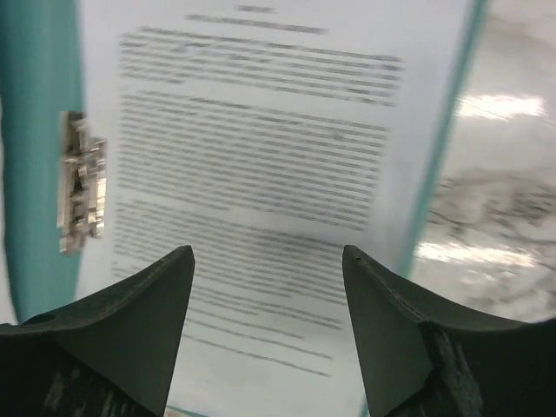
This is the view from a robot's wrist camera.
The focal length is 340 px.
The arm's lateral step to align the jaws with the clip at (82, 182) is 13.0 cm to the left.
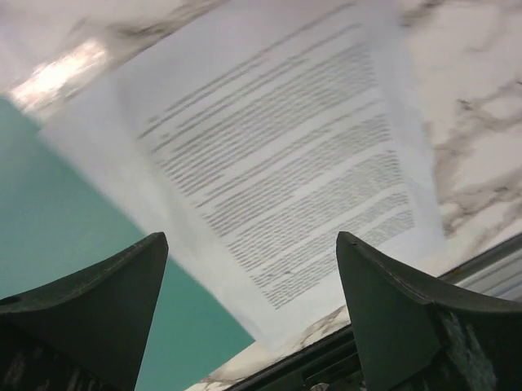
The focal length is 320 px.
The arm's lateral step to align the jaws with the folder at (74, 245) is 13.7 cm to the left.
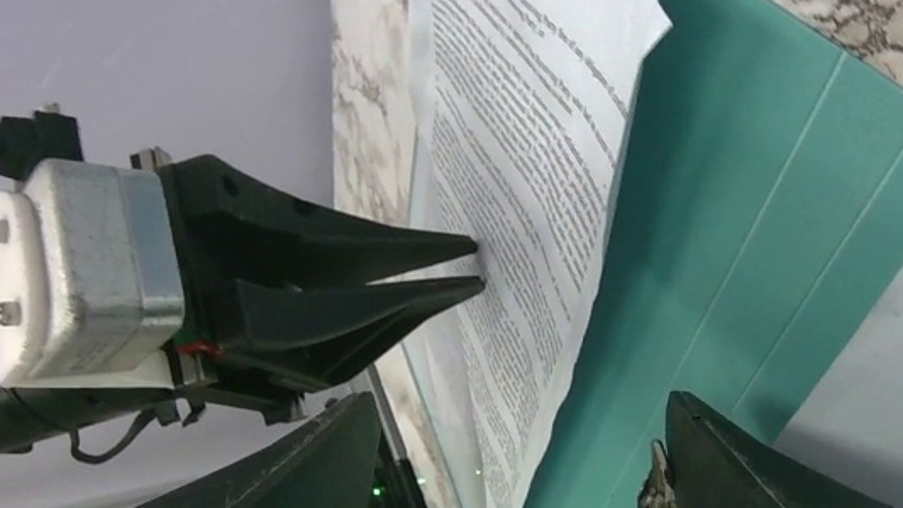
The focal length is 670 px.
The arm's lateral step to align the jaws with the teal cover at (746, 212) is 5.0 cm to the right.
